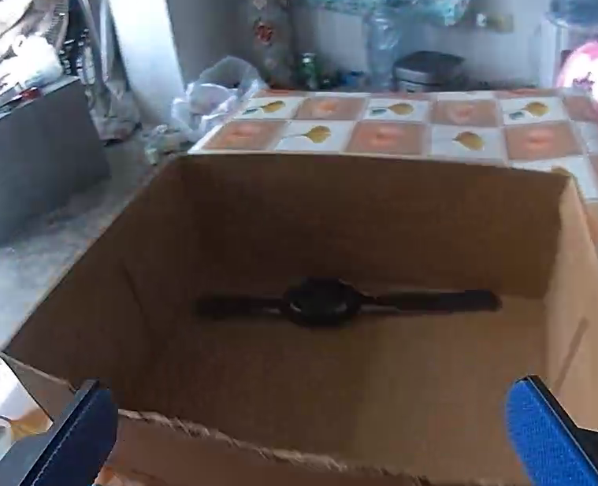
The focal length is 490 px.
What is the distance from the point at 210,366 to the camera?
0.40m

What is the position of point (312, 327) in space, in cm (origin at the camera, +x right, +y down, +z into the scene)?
(1.2, 7.4, 42.3)

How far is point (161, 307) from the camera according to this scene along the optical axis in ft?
1.36

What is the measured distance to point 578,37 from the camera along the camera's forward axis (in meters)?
1.69

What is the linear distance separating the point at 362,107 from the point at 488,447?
0.61 meters

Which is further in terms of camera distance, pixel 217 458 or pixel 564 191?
pixel 564 191

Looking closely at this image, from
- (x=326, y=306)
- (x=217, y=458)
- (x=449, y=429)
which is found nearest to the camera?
(x=217, y=458)

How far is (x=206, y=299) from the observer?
46.2cm

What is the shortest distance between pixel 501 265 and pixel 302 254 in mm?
187

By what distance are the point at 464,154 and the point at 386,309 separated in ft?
0.95

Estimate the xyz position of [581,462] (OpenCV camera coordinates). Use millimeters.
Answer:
(49, 39, 68)

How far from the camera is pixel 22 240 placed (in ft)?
5.25

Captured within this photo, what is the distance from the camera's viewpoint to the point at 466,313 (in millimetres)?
410

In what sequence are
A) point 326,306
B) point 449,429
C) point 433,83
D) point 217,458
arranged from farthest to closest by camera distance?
point 433,83 > point 326,306 > point 449,429 > point 217,458

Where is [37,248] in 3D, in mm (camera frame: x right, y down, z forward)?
(-924, 15, 1536)

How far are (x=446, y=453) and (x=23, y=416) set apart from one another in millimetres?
359

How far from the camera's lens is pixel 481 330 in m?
0.39

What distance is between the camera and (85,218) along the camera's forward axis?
163.7cm

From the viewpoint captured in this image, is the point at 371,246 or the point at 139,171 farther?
the point at 139,171

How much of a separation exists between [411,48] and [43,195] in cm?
169.4

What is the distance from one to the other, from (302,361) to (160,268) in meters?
0.15

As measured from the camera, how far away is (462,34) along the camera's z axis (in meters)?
2.08

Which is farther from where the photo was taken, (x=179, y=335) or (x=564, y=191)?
(x=179, y=335)
